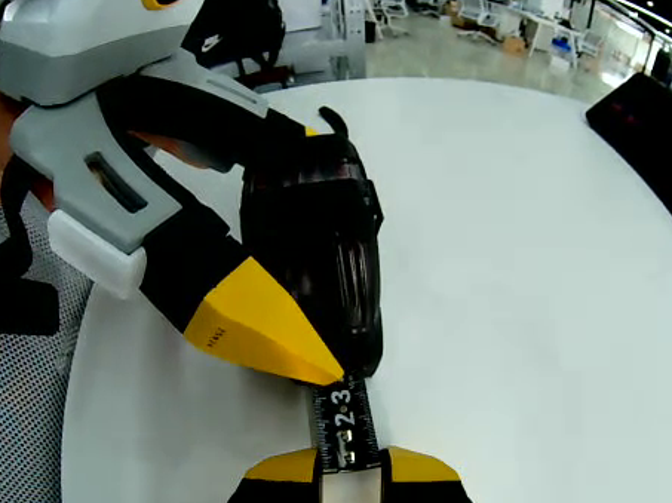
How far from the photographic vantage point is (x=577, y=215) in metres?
0.194

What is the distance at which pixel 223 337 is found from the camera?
83 mm

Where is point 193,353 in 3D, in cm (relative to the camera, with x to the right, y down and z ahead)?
(-8.2, 5.6, 15.9)

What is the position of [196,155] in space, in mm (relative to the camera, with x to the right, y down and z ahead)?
(-75, -54, 153)

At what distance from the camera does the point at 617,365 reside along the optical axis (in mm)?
121

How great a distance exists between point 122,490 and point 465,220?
0.891 ft

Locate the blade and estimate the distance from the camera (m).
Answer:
(346, 428), 0.103 m

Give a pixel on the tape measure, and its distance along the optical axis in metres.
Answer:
[319,255], 0.108 metres

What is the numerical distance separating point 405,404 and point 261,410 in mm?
70

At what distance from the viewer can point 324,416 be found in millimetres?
106

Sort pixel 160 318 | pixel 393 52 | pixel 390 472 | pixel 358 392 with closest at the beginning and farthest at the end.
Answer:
pixel 390 472 < pixel 358 392 < pixel 160 318 < pixel 393 52

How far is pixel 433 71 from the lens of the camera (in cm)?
226.9

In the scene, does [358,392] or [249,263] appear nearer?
[249,263]

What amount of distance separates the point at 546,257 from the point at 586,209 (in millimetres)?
82

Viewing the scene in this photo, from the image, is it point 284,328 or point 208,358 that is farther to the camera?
point 208,358

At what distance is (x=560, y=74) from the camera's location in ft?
8.150

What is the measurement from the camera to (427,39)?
2.969m

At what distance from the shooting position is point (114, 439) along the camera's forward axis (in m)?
0.125

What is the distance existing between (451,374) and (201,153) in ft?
0.561
